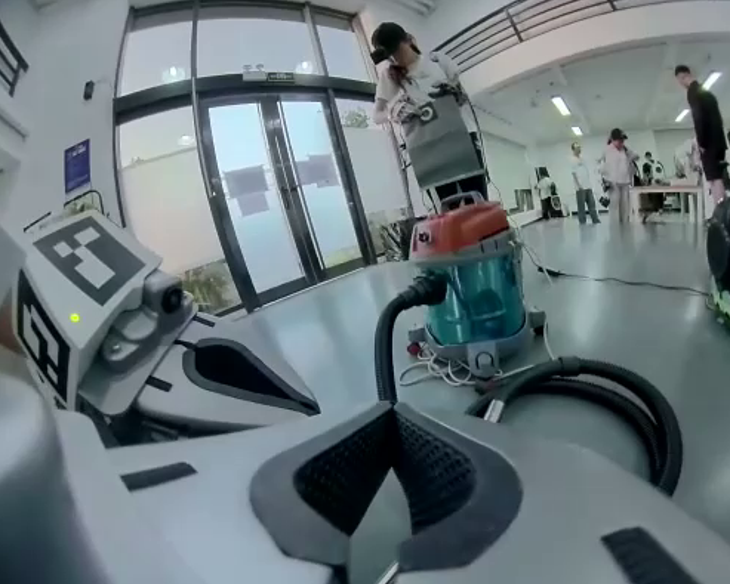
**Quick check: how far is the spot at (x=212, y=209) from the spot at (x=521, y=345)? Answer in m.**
2.70

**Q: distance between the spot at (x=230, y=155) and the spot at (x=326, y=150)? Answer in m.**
1.16

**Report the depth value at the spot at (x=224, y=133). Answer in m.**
1.98

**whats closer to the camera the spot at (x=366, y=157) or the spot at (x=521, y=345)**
spot at (x=521, y=345)

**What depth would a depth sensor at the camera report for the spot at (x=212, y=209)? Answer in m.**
2.04

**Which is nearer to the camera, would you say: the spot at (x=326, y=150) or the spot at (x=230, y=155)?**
spot at (x=230, y=155)

